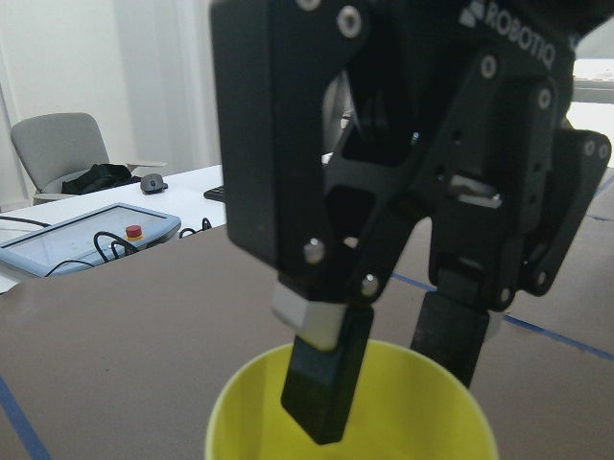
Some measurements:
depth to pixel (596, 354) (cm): 42
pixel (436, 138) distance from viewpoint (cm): 10
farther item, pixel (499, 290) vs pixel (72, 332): pixel (72, 332)
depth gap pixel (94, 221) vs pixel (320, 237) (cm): 82
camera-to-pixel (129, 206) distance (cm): 100
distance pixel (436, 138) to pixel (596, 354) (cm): 42
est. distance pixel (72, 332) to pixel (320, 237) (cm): 44
